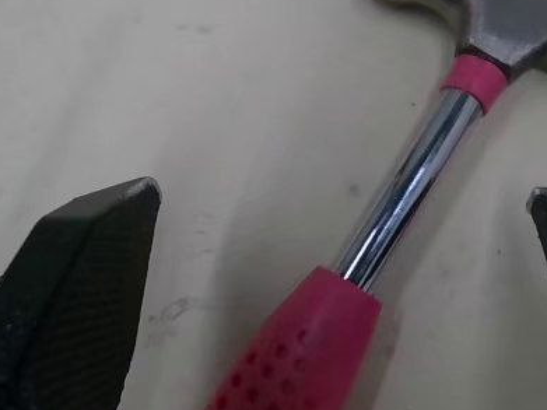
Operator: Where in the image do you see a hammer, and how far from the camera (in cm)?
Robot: [417, 174], 10.9 centimetres
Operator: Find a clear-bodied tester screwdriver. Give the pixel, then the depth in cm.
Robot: I can't tell, because I don't see any clear-bodied tester screwdriver.
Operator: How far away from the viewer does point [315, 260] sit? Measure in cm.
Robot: 11.6 centimetres
